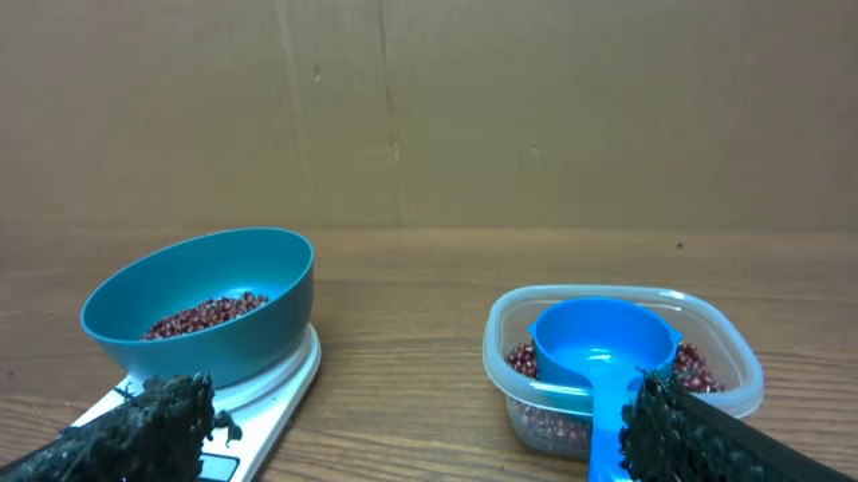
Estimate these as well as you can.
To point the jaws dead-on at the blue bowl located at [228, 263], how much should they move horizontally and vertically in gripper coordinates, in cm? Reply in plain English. The in-plane displacement from the gripper axis to the blue bowl located at [228, 263] amounts to 19.1 centimeters to the left and 12.3 centimeters down.
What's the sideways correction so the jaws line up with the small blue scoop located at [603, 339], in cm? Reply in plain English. Taken left-right from the claw, the small blue scoop located at [603, 339] is located 13.1 centimeters to the right.
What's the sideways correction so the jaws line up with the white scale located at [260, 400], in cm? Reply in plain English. Taken left-right from the claw, the white scale located at [260, 400] is located 12.2 centimeters to the left.
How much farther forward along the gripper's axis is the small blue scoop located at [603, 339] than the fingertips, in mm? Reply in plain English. The axial distance from the jaws to the small blue scoop located at [603, 339] is 191 millimeters.
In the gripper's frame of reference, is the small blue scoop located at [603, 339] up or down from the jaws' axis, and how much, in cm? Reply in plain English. The up/down offset of the small blue scoop located at [603, 339] from the tool axis, in the gripper's own frame, is 13.0 centimeters down.
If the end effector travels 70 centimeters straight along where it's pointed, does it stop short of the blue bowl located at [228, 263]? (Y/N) N
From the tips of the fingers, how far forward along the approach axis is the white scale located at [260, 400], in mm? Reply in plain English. The along-axis distance from the fingertips to the white scale located at [260, 400] works out to 168 millimeters.
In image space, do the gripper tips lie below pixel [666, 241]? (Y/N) Y.
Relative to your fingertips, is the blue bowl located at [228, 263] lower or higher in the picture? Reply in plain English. The blue bowl located at [228, 263] is higher in the picture.
